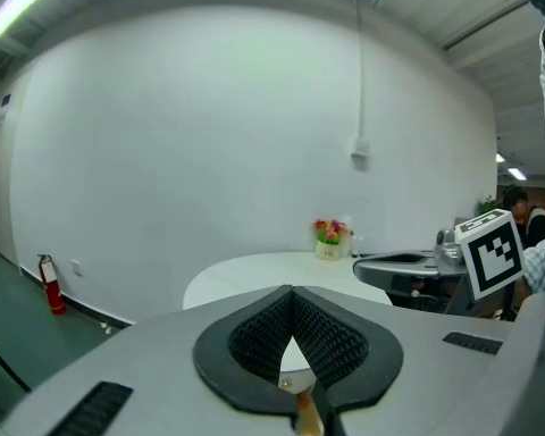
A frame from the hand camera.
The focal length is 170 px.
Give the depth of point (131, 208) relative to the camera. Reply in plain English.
Point (131, 208) sits 75 cm from the camera.

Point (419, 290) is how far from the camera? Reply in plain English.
In camera coordinates, point (419, 290) has a depth of 14 cm.

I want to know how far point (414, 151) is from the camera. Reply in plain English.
The range from the camera to point (414, 151) is 80 cm.

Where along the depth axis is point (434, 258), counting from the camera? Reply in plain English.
The distance between the camera and point (434, 258) comes out to 16 cm.

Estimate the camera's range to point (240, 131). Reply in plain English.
Point (240, 131) is at a depth of 73 cm.

